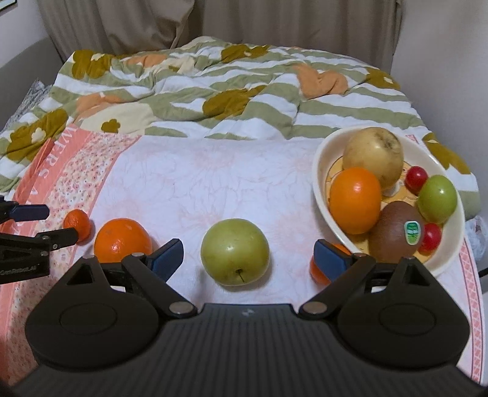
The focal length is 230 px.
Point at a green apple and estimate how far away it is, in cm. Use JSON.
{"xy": [234, 253], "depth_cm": 15.8}
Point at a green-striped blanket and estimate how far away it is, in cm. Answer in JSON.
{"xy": [210, 87], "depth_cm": 74.1}
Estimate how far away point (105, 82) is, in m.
0.739
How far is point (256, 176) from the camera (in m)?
0.256
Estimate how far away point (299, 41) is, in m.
1.087
